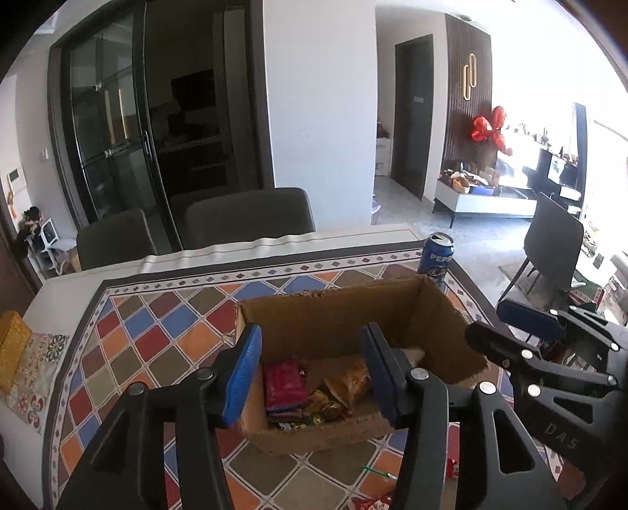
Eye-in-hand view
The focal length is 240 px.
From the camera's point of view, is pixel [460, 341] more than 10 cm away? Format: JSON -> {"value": true}
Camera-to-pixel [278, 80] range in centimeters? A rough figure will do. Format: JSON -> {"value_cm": 94}
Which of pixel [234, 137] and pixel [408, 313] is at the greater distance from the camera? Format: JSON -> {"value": "pixel [234, 137]"}
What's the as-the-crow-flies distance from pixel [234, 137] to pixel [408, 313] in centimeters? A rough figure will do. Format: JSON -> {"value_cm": 143}
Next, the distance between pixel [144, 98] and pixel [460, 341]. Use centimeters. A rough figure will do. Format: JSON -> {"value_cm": 169}
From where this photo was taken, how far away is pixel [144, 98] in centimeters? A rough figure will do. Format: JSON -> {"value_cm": 89}
